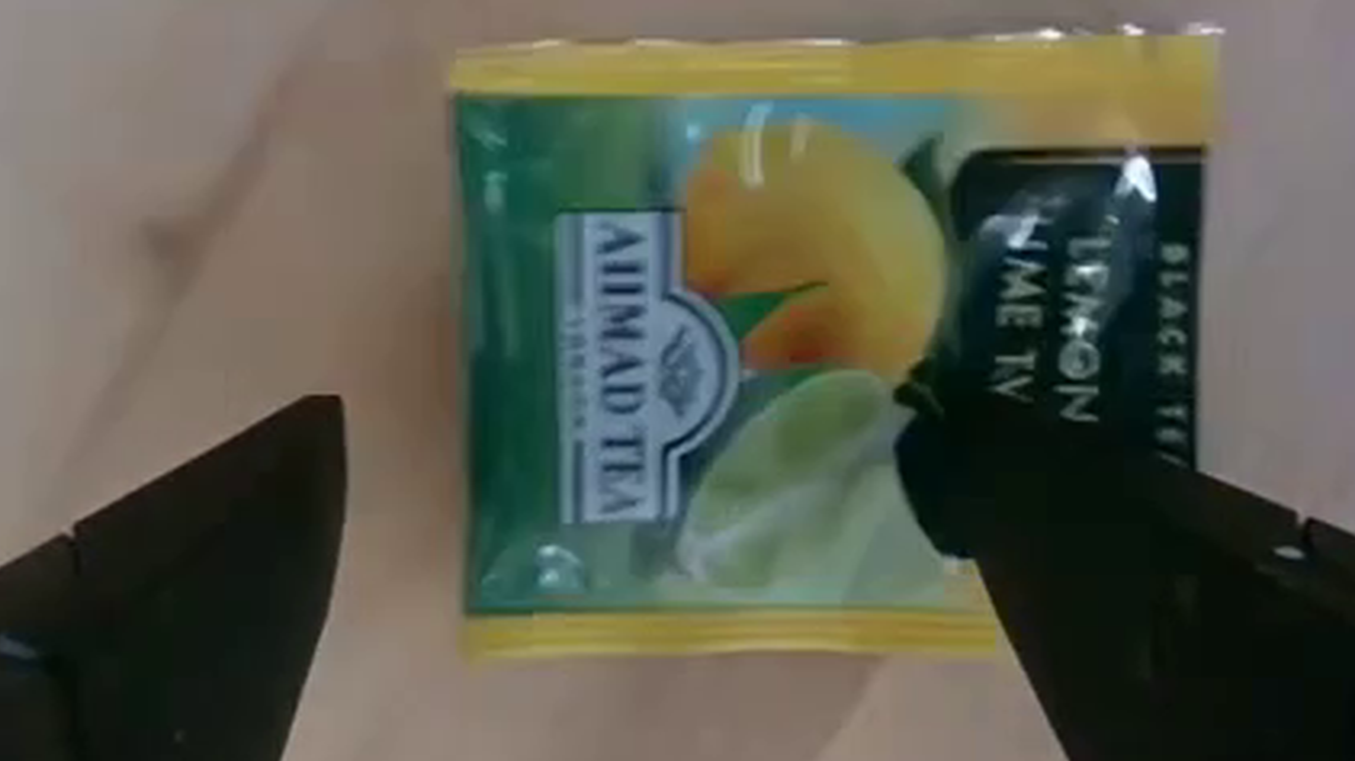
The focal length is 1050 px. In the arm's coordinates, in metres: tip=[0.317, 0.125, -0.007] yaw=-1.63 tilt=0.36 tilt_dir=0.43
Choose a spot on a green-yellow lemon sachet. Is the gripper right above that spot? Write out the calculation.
Green-yellow lemon sachet: at (801, 229)
Where the gripper would land: (680, 456)
Gap right in the picture ≈ 0.013 m
Gap up in the picture ≈ 0.023 m
Picture right, in the arm's axes = (cos(yaw), sin(yaw)) = (cos(-1.63), sin(-1.63)) = (-0.059, -0.998)
Picture up, in the arm's axes = (-sin(yaw), cos(yaw)) = (0.998, -0.059)
Move = gap right * picture right + gap up * picture up = 0.013 * (-0.059, -0.998) + 0.023 * (0.998, -0.059) = (0.022, -0.014) m
Target = tip + move = (0.317, 0.125) + (0.022, -0.014) = (0.339, 0.111) m
Length of the move = sqrt(0.022^2 + (-0.014)^2) = 0.026 m
Lined up (within 0.02 m)? 0.026 >= 0.02, so no
